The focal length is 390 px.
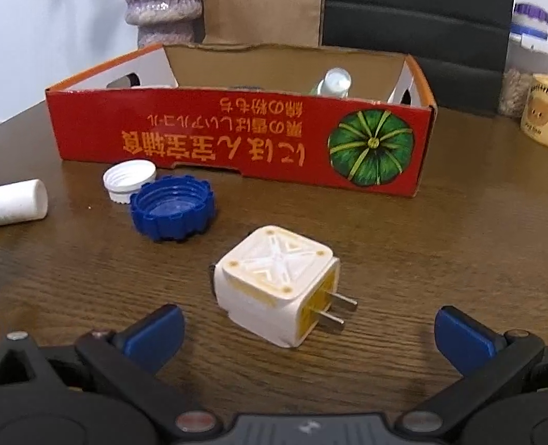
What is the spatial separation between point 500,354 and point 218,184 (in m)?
0.238

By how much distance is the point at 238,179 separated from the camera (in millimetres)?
289

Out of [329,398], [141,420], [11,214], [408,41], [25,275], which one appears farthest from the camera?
[408,41]

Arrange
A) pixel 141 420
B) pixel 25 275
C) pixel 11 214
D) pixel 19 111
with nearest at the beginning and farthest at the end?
1. pixel 141 420
2. pixel 25 275
3. pixel 11 214
4. pixel 19 111

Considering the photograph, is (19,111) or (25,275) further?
(19,111)

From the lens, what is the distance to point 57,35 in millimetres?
728

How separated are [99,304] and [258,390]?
3.75 inches

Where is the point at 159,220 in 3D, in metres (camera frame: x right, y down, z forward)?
(-0.065, -0.001, 0.213)

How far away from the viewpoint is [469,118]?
1.437 feet

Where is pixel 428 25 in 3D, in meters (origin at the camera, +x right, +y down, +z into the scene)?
(0.194, -0.255, 0.420)

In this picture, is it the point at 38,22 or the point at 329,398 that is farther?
the point at 38,22

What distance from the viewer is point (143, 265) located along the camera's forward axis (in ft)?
0.684

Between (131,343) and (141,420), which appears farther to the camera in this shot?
(131,343)

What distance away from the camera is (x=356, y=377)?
15.0cm

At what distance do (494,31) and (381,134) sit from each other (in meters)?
0.316

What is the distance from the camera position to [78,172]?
30.7cm

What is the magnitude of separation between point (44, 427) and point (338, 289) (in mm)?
162

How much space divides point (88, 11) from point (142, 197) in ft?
2.301

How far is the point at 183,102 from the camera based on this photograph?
263 millimetres

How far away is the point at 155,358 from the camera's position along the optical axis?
0.107m

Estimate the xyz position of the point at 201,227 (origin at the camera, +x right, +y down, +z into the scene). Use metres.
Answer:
(-0.043, 0.003, 0.227)

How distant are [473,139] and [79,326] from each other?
399 mm

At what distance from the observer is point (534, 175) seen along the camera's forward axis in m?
0.308
